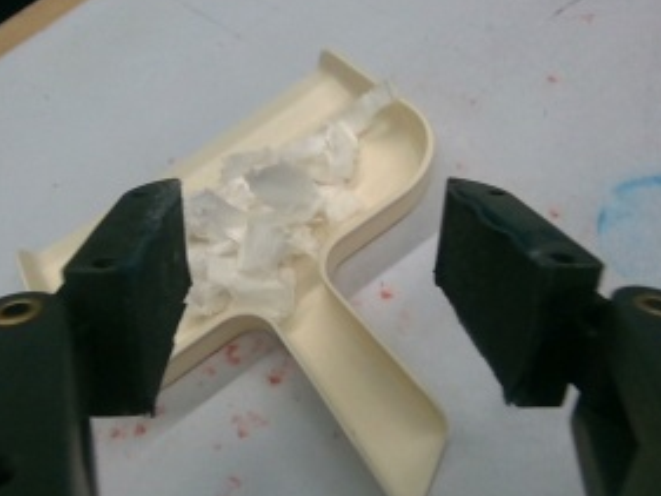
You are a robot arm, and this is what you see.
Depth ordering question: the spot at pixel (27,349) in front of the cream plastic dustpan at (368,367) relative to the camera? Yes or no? Yes.
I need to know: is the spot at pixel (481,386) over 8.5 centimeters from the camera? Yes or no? Yes.
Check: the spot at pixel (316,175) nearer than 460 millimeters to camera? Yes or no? Yes.
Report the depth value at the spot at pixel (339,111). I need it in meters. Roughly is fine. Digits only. 0.24
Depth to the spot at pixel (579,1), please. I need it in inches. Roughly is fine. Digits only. 10
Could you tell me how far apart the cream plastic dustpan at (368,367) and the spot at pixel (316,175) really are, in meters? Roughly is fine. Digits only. 0.08
